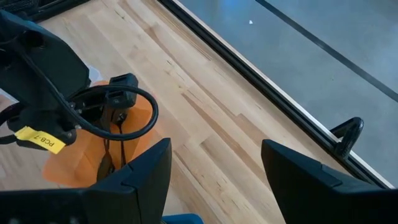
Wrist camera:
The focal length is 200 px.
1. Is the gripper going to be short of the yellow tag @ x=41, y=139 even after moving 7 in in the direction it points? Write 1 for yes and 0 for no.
0
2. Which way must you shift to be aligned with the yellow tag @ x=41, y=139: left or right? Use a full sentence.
Relative to my fingers, the yellow tag @ x=41, y=139 is on my left.
